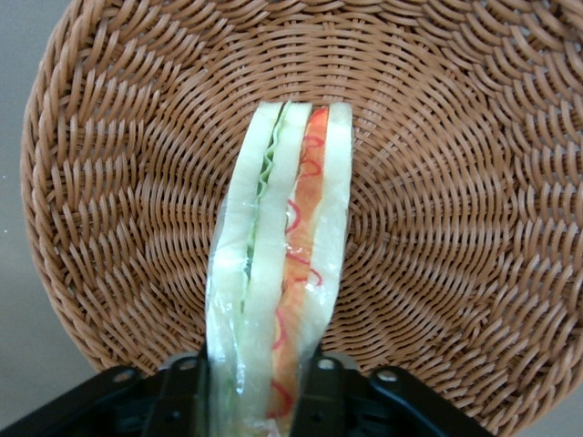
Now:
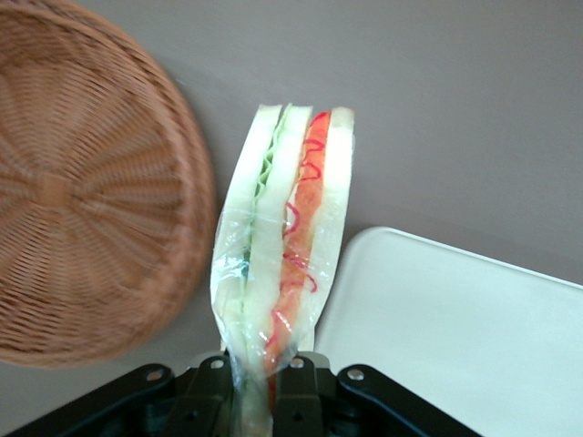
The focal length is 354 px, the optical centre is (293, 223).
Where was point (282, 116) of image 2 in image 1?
moved
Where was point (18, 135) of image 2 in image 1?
hidden
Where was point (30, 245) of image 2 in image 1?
hidden
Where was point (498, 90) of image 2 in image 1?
out of view
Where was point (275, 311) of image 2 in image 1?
moved
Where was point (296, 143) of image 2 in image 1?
moved
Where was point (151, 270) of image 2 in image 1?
[440, 343]
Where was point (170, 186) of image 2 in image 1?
[499, 224]
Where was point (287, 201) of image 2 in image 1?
moved
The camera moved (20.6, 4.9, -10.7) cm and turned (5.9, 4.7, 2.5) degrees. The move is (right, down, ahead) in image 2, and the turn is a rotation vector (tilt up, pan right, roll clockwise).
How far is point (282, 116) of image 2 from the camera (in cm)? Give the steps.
Same point in image 1: it moved, so can't triangulate
Estimated depth ≈ 16.3 cm
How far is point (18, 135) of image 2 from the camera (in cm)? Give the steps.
Same point in image 1: hidden, so can't triangulate
Estimated depth ≈ 30.3 cm
